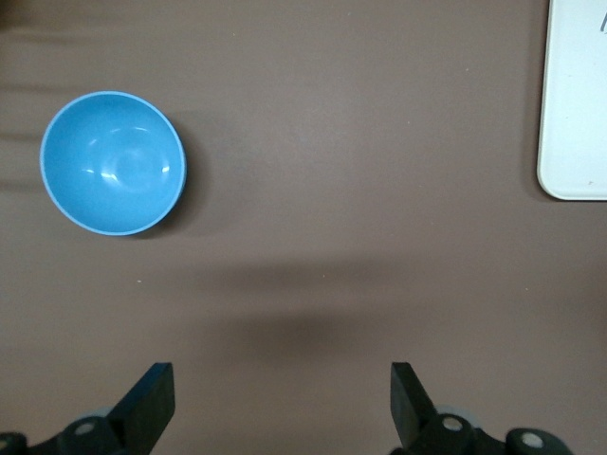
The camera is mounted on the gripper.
Operator: On which side, left or right, of the fingers is the blue bowl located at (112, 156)? Answer in a sentence.
Robot: To grasp the blue bowl, the jaws have to slide left.
Operator: wrist view, how much up or down to line the jaws with the blue bowl? I need it in inches. Answer in a sentence.
Robot: In tool coordinates, the vertical delta from the gripper's pointing axis to the blue bowl is 4.7 inches up.
Operator: Would a 17 inches advance of the TCP along its approach vector fall short of the blue bowl?
Robot: nope
